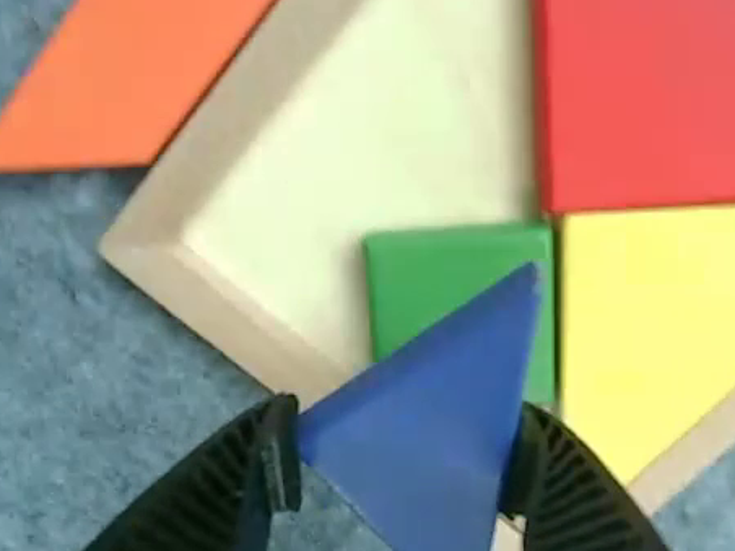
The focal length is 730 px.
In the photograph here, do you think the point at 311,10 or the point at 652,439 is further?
the point at 652,439

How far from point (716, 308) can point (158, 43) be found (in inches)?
4.44

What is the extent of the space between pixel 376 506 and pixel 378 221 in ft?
0.180

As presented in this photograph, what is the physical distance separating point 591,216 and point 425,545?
0.213ft

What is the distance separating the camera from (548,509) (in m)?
0.098

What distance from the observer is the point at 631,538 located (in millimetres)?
90

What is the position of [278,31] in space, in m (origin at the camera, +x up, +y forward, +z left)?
(0.042, 0.128, 0.015)

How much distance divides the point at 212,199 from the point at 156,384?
0.044m

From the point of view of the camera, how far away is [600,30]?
12.5cm

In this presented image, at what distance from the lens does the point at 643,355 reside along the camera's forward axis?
0.142 meters

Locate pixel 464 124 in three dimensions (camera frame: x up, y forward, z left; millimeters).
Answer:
(28, 137, -18)

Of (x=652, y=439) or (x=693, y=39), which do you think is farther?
(x=652, y=439)

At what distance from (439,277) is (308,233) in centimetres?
2.7

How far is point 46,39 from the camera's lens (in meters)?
0.138

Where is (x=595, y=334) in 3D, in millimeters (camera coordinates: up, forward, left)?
(-11, 140, -44)

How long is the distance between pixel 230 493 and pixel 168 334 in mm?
63

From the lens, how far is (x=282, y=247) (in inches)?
5.71

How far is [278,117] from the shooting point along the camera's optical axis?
0.137 metres

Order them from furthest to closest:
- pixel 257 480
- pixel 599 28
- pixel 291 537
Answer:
pixel 291 537
pixel 599 28
pixel 257 480

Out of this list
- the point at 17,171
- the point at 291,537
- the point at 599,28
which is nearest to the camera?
the point at 599,28

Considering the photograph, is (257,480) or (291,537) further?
(291,537)

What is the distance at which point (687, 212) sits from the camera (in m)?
0.133

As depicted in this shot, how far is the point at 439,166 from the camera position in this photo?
13.9cm
